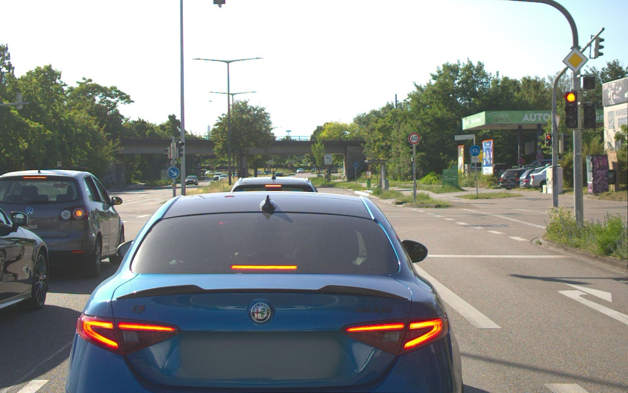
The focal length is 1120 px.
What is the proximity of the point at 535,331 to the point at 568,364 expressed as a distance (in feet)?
6.59

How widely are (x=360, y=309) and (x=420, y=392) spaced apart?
419 millimetres

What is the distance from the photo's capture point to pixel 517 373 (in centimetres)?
867

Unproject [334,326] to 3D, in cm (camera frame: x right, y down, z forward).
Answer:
(9, 54, 457)

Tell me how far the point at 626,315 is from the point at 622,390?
4633 mm

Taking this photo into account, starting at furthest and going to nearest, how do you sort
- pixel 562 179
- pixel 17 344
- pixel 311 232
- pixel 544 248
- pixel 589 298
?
1. pixel 562 179
2. pixel 544 248
3. pixel 589 298
4. pixel 17 344
5. pixel 311 232

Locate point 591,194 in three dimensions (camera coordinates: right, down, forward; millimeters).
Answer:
(14118, 102, 56568)

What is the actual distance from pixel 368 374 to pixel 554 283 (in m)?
12.1

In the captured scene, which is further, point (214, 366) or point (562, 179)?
point (562, 179)

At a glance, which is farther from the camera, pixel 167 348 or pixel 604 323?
pixel 604 323

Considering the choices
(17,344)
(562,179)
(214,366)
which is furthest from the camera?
(562,179)

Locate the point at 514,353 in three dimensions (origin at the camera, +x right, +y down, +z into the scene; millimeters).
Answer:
(1768, 1398, 9795)

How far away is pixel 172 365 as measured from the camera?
4.61m

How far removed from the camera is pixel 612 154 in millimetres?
55466

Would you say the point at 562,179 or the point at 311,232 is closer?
the point at 311,232

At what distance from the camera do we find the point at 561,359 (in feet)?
31.0

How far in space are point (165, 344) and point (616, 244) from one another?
1615 centimetres

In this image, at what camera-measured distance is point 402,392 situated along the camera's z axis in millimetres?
4569

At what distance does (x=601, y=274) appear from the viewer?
17836 mm

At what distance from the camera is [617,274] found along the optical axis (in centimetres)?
1776

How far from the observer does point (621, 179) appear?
5523 cm

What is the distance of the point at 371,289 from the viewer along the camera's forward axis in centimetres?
490

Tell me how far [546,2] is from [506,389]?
17.9 metres
